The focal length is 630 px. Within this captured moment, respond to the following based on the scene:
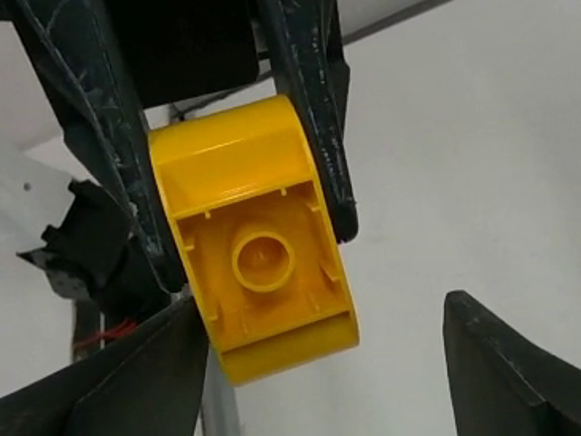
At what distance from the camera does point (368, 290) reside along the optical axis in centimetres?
55.0

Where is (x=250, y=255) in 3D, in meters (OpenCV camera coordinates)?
(-0.008, 0.008, 0.133)

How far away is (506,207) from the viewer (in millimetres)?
542

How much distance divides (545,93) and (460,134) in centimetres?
9.2

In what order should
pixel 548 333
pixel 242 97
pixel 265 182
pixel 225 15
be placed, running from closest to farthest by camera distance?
1. pixel 265 182
2. pixel 225 15
3. pixel 548 333
4. pixel 242 97

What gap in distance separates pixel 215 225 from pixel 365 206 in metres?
0.482

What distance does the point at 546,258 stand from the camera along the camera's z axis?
0.501 metres

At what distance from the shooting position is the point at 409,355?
19.67 inches

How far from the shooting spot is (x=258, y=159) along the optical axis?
5.03 inches

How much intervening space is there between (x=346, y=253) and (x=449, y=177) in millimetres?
122

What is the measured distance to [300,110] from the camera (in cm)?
13.4

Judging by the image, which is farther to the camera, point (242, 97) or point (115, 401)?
point (242, 97)

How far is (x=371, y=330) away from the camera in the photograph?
52.6cm

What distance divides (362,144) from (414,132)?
0.056m

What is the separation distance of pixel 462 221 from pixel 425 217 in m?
0.035

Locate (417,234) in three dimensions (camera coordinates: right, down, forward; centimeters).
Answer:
(11.6, 1.5, 56.2)

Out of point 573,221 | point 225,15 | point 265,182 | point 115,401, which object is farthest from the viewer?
point 573,221

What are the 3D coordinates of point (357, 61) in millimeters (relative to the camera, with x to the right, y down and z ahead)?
(78, -181, 724)

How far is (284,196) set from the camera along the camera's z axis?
0.431ft

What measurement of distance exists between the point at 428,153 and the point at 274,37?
492mm

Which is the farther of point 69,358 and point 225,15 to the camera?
point 69,358

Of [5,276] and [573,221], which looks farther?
[5,276]

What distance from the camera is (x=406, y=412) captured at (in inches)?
18.69
